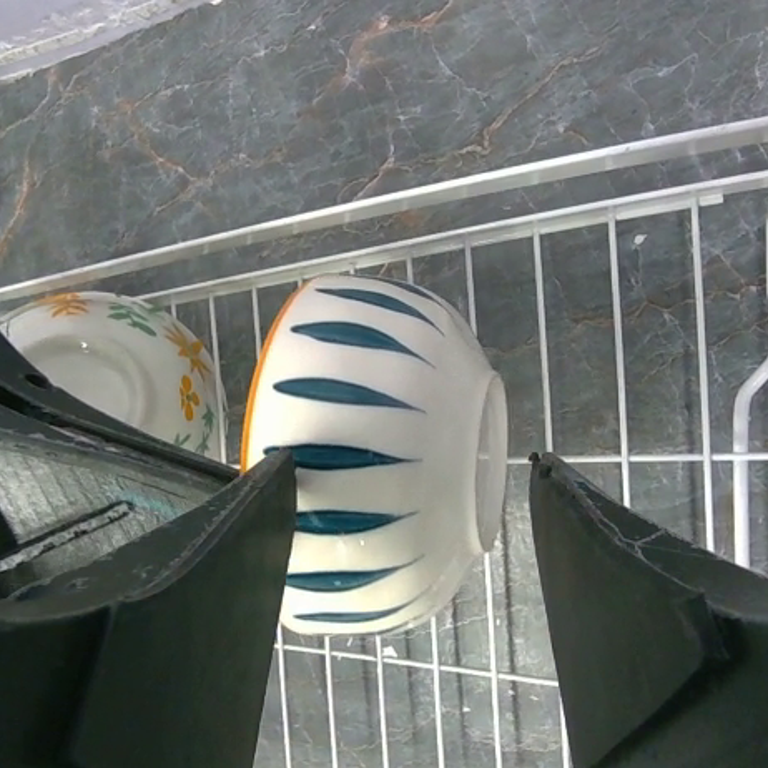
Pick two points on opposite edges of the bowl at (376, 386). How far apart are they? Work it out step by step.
True span ≈ 9.3 cm
Edge pixels: (374, 278), (374, 632)
Span in pixels = 632 − 278 = 354 px
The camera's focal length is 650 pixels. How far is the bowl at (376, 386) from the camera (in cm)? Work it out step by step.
Depth = focal length × true span ÷ span in pixels = 650 × 9.3 ÷ 354 = 17.1 cm
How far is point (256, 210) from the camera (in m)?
0.346
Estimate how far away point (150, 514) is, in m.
0.154
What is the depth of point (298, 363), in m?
0.158
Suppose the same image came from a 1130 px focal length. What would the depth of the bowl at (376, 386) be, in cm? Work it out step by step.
Depth = focal length × true span ÷ span in pixels = 1130 × 9.3 ÷ 354 = 29.7 cm
